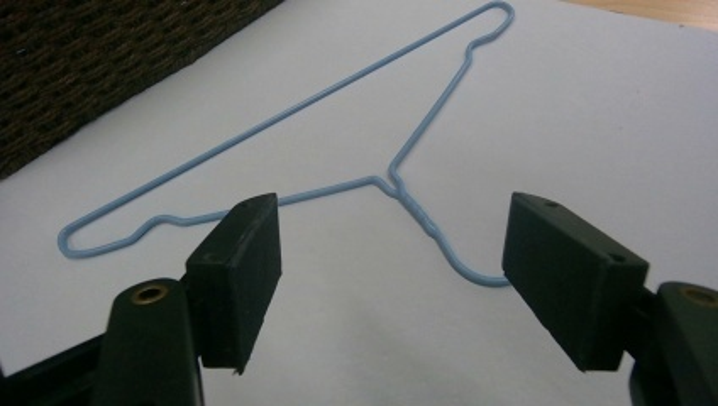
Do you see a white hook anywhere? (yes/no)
No.

